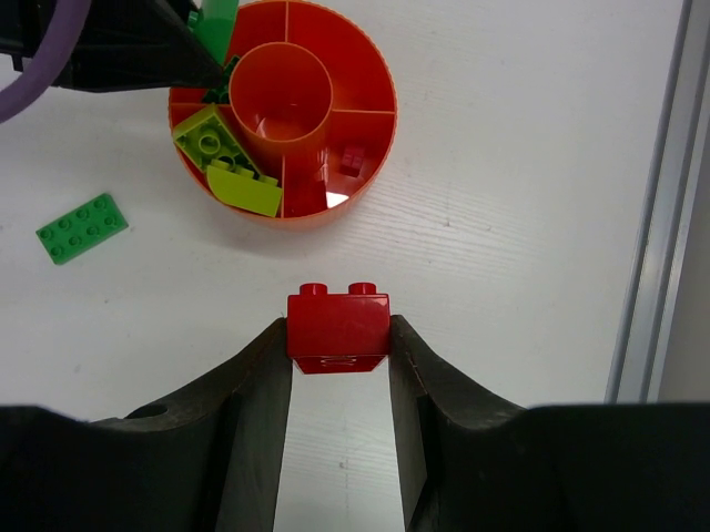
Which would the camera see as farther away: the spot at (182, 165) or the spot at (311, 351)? the spot at (182, 165)
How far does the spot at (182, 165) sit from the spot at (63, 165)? about 97 mm
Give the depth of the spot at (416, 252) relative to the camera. about 385 mm
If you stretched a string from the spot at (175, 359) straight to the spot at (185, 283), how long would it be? about 64 mm
